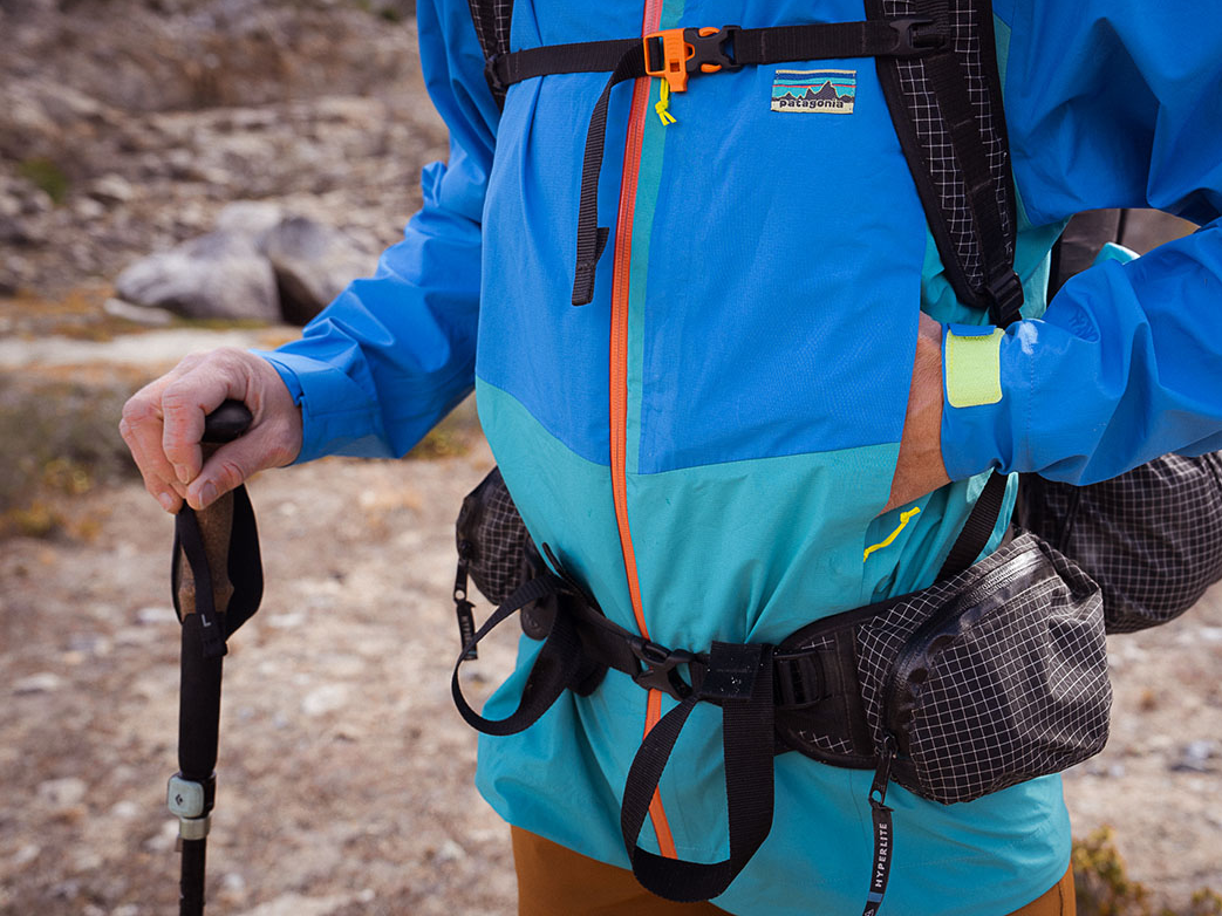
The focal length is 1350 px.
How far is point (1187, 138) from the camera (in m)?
0.736
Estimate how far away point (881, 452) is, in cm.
74.4
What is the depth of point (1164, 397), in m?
0.724
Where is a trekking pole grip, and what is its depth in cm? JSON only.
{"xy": [213, 512], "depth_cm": 99.7}
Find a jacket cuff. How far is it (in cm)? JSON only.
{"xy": [326, 408], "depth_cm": 96.1}
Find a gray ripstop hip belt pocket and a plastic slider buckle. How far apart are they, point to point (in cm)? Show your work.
Gray ripstop hip belt pocket: at (962, 678), depth ≈ 77.4 cm
Plastic slider buckle: at (688, 54), depth ≈ 77.1 cm
Offset in the image plane ≈ 38.9 cm
Depth offset = 77.4 - 77.1 = 0.3 cm
Distance = sqrt(offset in the image plane^2 + depth offset^2) = sqrt(38.9^2 + 0.3^2) = 38.9 cm
